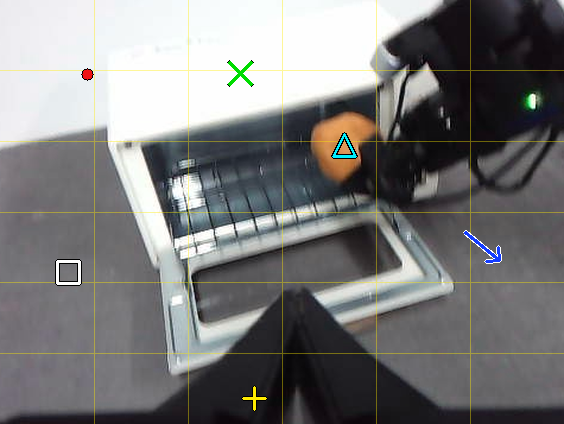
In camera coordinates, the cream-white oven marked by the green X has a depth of 597 mm.
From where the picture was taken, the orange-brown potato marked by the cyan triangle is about 518 mm away.
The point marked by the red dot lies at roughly 885 mm from the camera.
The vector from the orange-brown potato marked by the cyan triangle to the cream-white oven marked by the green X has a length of 161 mm.
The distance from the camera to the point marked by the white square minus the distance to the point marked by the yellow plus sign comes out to 599 mm.
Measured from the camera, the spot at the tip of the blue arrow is 620 mm away.
